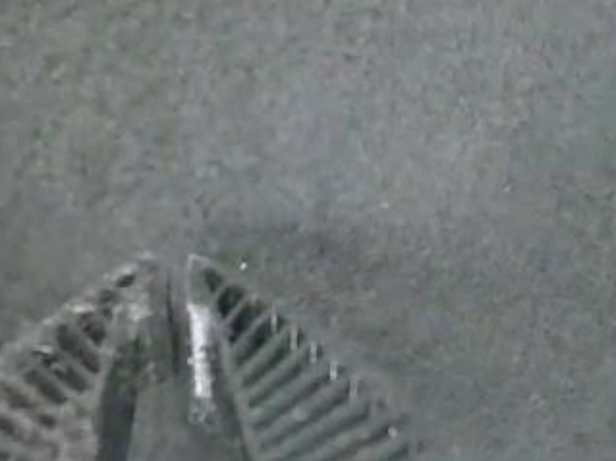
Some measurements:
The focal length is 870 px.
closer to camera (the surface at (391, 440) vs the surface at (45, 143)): the surface at (391, 440)
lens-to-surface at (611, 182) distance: 15 cm
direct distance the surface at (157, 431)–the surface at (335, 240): 4 cm
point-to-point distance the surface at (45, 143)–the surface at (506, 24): 8 cm
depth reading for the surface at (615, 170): 15 cm
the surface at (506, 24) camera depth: 15 cm
